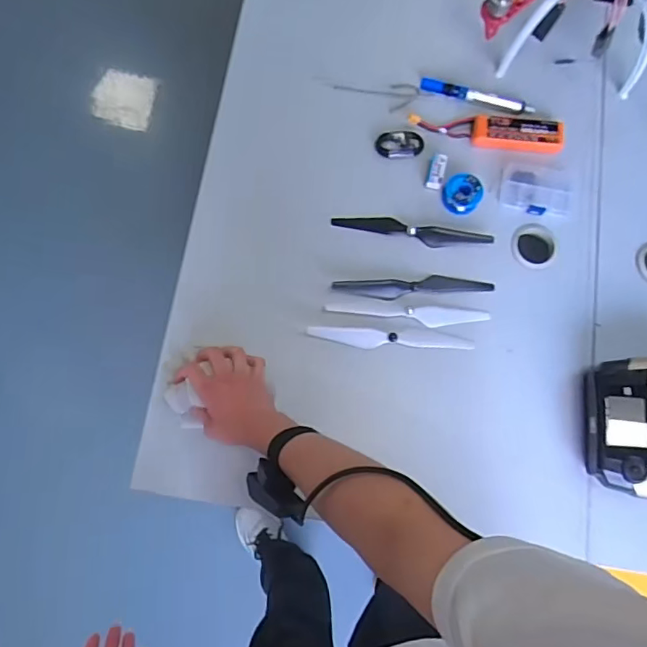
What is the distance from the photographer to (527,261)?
2.538ft

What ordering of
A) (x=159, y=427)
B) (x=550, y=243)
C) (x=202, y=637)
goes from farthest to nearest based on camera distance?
(x=202, y=637)
(x=550, y=243)
(x=159, y=427)

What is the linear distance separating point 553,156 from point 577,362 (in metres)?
0.320

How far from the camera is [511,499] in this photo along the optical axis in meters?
0.711

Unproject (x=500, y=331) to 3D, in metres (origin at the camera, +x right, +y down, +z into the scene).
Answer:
(0.253, 0.011, 0.755)

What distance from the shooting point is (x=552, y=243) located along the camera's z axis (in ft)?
2.548

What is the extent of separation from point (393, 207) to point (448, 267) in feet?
0.412

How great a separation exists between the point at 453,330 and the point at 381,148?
0.295m

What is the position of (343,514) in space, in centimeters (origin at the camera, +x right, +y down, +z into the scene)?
(1.7, 15.7, 43.2)

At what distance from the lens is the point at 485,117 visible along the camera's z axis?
0.798 m

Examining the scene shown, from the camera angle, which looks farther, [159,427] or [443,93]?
[443,93]

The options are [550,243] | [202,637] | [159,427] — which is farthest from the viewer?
[202,637]

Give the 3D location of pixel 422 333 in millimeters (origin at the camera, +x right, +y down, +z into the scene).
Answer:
(139, 14, 741)

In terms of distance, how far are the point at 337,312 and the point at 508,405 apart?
0.271 m

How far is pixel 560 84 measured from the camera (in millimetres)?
868

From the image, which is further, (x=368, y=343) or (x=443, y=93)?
(x=443, y=93)

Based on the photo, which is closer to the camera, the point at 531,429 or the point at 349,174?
the point at 531,429

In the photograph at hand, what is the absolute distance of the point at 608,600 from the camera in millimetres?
242

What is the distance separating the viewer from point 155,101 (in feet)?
5.314

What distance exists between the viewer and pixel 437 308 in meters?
0.753

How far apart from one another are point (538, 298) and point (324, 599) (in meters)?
0.737

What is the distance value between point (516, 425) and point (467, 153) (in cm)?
41.0

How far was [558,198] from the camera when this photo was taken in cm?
80.1
